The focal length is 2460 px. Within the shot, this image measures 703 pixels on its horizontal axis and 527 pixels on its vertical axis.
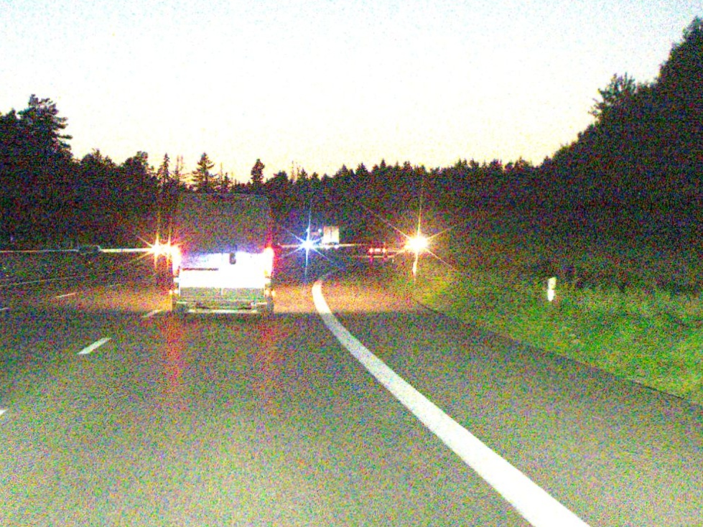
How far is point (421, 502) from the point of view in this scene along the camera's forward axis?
1469 centimetres

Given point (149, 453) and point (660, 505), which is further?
point (149, 453)

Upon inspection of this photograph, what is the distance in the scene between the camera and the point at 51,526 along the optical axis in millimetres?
13087

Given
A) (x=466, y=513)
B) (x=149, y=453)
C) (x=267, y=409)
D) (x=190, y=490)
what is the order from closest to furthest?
(x=466, y=513)
(x=190, y=490)
(x=149, y=453)
(x=267, y=409)

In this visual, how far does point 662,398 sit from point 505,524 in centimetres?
1159

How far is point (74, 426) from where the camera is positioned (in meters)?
20.1

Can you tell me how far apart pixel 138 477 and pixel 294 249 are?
3086cm

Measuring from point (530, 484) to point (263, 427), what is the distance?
16.1 ft

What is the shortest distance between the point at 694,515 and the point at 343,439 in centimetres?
541

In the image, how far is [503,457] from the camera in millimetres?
17747

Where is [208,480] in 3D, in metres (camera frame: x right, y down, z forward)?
(-0.91, 1.37, 15.59)

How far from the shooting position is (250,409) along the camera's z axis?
2247cm

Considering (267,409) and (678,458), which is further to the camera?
(267,409)

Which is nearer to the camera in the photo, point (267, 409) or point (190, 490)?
point (190, 490)

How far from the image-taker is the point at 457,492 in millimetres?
15296

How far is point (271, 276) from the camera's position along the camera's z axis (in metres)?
46.6

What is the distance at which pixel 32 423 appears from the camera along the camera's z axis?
20279 millimetres

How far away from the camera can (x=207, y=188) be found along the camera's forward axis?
46674 mm

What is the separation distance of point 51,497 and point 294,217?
3219cm

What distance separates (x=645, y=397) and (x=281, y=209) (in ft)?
73.1

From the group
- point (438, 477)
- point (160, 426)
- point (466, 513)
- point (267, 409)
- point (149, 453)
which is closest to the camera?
point (466, 513)

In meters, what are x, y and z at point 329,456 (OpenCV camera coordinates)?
(-0.15, 1.37, 17.55)

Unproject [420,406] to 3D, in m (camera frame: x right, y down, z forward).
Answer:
(0.65, 1.34, 23.30)
